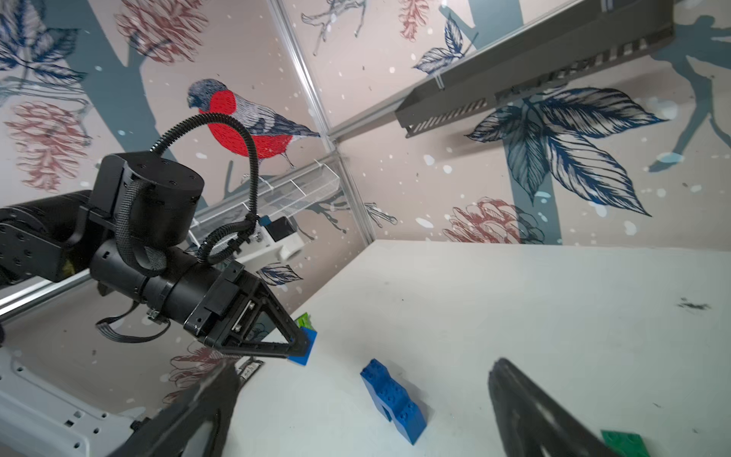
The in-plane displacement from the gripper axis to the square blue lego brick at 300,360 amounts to 6.4 cm to the left and 13.9 cm down.
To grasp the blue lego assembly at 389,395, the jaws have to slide right.
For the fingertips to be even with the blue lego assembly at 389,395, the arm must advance 15.9 cm.
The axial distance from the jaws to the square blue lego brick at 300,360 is 11.0 cm.
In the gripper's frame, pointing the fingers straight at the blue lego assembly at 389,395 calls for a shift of 3.4 cm to the right and 27.0 cm down.
